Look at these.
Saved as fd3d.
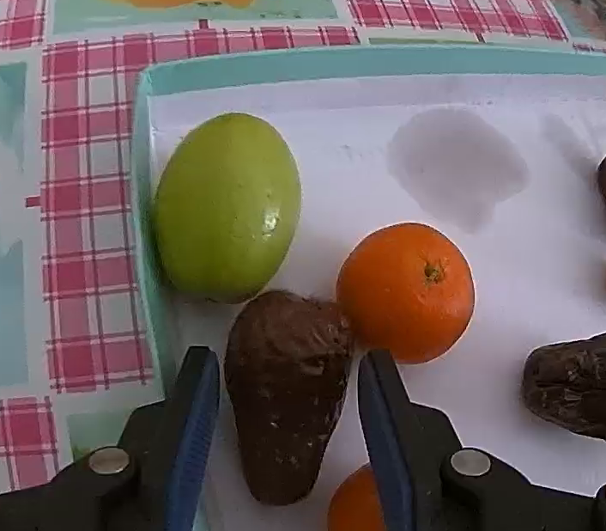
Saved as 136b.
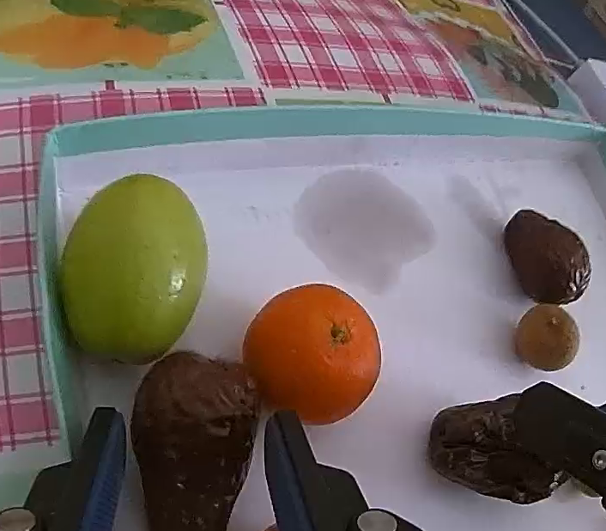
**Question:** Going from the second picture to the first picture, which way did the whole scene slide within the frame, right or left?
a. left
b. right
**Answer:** b

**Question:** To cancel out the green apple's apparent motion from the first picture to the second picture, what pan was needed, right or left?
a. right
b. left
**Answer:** b

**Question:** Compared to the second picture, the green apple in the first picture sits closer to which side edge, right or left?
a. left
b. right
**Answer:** b

